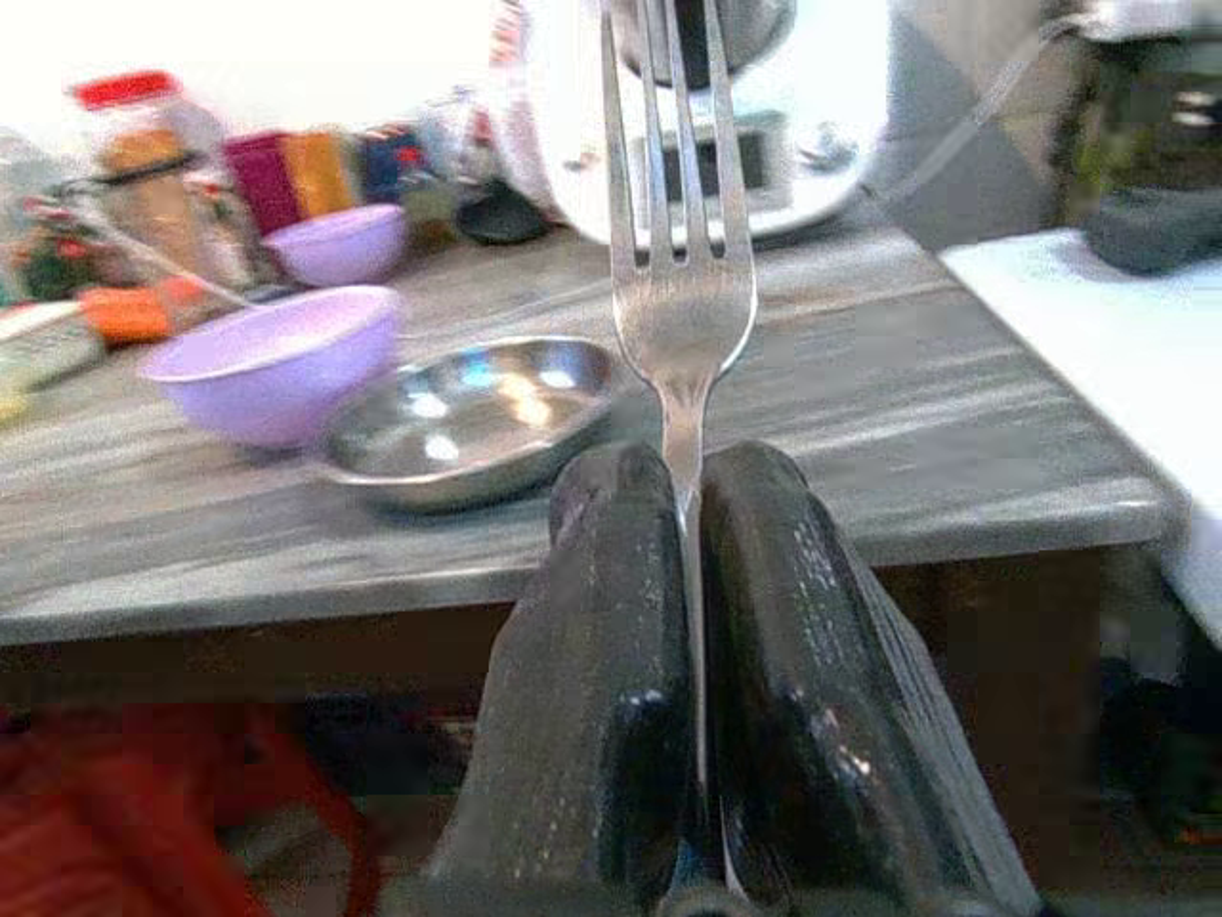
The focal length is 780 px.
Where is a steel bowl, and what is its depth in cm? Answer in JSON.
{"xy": [468, 428], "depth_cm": 39.0}
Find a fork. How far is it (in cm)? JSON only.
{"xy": [684, 300], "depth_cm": 12.1}
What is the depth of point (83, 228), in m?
0.865
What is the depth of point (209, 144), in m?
0.908
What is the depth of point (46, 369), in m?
0.686
